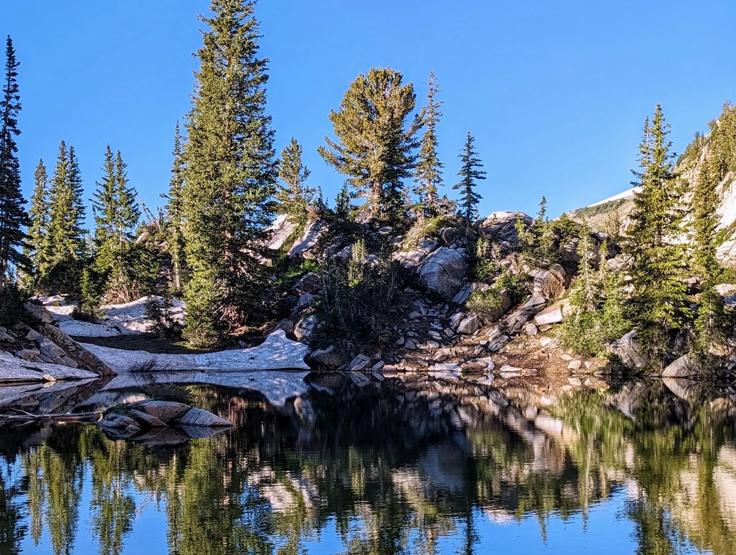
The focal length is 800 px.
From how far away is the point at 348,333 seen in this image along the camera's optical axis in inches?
2744

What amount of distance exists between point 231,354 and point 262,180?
54.9 ft

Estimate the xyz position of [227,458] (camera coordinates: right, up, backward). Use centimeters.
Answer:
(-400, -515, -2210)

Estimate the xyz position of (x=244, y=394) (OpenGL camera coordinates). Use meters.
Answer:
(-7.35, -6.94, -46.28)

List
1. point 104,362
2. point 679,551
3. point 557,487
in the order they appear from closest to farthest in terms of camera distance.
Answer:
point 679,551 < point 557,487 < point 104,362

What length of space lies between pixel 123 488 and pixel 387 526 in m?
6.54

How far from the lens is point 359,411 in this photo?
36892 millimetres

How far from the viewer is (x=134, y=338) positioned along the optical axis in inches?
2729

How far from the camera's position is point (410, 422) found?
32567 mm

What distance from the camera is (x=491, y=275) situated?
7562 centimetres

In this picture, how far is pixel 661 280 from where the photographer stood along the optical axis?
58.7m

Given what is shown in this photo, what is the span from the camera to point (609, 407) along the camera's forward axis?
126ft

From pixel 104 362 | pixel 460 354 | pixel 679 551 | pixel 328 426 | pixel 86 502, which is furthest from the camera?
pixel 460 354

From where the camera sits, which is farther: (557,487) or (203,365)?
(203,365)

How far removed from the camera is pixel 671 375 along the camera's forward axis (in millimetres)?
57240

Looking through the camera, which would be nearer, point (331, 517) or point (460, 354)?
point (331, 517)

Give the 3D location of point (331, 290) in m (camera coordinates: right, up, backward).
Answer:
(-3.34, -1.24, -69.92)

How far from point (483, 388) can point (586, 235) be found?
27067 millimetres

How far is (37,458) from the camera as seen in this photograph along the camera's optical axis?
20.9 meters

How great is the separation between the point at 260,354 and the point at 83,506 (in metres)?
54.4

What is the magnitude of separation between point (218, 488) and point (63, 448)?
7.41 meters

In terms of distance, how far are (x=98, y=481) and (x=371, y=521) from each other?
7028mm

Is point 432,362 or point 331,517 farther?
point 432,362
